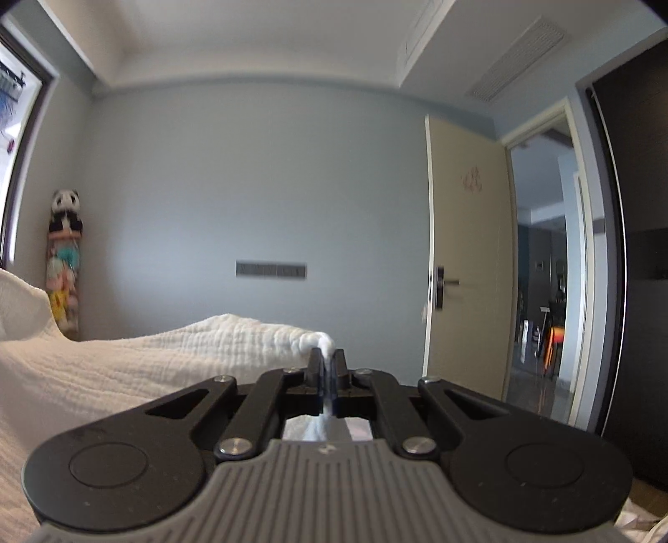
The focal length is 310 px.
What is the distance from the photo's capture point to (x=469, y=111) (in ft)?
7.105

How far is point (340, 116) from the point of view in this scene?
200.7 centimetres

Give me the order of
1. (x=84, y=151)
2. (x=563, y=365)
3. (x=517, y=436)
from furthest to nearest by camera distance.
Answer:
(x=563, y=365) → (x=84, y=151) → (x=517, y=436)

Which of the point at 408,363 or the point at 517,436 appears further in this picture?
the point at 408,363

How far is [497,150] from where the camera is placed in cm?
206.3

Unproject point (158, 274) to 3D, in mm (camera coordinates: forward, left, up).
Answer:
(1812, 1101, 42)

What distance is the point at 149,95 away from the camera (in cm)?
180.9

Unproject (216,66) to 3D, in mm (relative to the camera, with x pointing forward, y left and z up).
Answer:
(1815, 835, 1584)

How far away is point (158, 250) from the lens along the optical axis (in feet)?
5.959

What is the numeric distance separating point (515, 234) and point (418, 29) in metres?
1.641

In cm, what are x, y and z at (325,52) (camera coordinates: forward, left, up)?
(194.9, 2.7, 175.5)

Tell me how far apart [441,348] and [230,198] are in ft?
5.349

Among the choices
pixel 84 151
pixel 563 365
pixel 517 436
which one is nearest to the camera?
pixel 517 436

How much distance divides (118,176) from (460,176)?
2.400m

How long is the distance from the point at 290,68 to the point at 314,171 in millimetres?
854

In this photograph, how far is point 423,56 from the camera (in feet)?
5.296

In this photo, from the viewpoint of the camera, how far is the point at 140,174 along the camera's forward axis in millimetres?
1800

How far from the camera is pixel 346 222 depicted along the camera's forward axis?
77.80 inches

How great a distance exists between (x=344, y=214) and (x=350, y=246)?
0.677 ft

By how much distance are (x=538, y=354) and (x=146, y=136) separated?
4648 mm

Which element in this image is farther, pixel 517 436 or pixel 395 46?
pixel 395 46

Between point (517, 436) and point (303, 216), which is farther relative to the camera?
point (303, 216)

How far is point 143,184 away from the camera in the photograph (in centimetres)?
180.4
